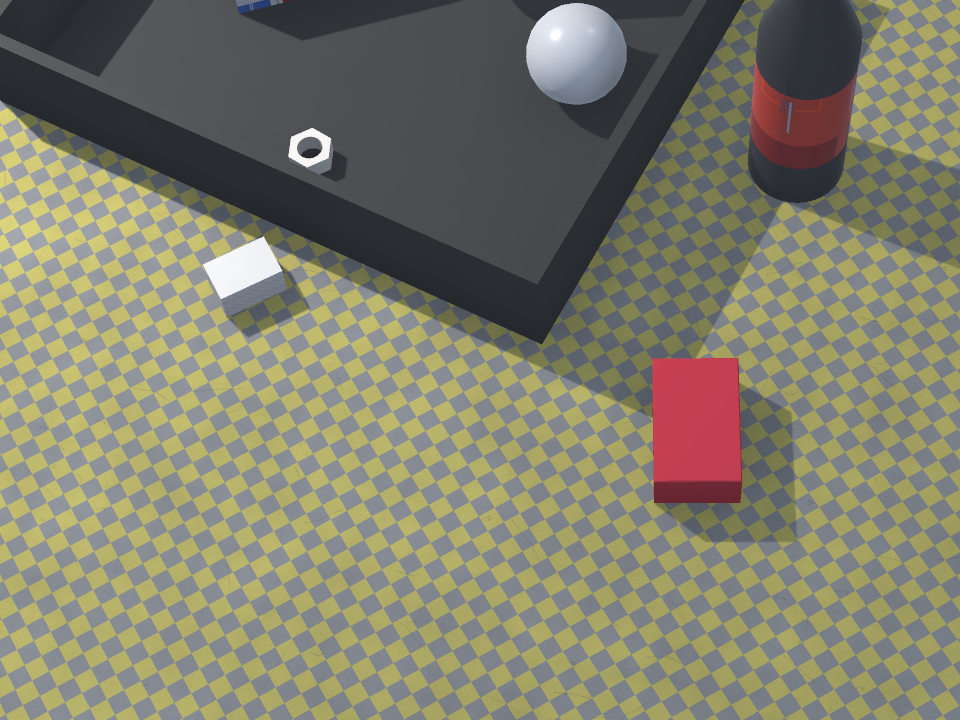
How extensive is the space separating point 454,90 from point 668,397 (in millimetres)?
273

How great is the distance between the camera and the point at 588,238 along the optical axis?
1418mm

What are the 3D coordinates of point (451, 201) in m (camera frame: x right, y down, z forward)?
(-0.018, -0.100, 1.468)

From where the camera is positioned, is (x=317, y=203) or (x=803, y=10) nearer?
(x=803, y=10)

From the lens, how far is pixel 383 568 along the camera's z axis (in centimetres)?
136.0

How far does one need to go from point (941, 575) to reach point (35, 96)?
64.0cm

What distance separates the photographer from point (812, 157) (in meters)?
1.41

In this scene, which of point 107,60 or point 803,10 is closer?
point 803,10

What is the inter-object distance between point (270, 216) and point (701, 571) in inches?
13.97

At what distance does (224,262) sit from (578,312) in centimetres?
21.9

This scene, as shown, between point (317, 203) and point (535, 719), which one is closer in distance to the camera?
point (535, 719)

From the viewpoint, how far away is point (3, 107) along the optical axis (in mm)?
1525

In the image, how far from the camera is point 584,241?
1.41 meters

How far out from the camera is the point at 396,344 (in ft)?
4.68

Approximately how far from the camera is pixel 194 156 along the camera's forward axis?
144.7 centimetres

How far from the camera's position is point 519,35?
1523 mm

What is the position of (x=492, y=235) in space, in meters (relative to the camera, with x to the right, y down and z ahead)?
(0.008, -0.078, 1.455)
